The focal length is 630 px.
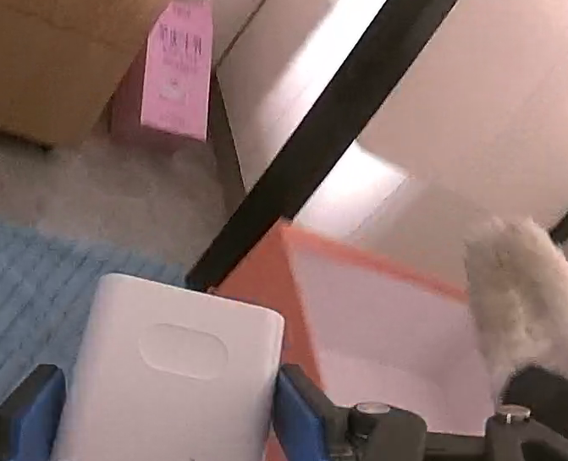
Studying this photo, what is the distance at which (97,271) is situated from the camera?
1.547 ft

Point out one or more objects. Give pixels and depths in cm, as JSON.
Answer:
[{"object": "white charger block", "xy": [172, 403], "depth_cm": 14.3}, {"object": "pink bag", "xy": [169, 73], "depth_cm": 127.8}, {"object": "orange box", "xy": [350, 310], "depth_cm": 54.5}]

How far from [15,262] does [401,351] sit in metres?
0.373

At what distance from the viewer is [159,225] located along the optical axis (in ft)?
4.009

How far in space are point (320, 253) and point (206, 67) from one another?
0.953m

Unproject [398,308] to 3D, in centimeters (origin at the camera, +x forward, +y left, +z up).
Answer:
(56.1, -10.3, -6.8)

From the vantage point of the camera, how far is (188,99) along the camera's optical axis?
4.268 ft

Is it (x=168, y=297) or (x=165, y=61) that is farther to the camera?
(x=165, y=61)

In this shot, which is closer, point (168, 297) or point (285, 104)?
point (168, 297)

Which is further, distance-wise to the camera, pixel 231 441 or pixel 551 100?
pixel 551 100

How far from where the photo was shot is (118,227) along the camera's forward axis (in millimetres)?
1145

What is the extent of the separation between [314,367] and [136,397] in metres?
0.244

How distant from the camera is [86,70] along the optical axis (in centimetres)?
100.0

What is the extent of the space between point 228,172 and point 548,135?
92.9 cm

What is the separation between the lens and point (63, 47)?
0.955 m

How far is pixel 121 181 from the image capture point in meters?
1.224

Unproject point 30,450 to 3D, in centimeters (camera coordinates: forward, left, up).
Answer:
(10.7, 4.6, -4.2)

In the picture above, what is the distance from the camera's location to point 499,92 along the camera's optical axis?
0.467 m
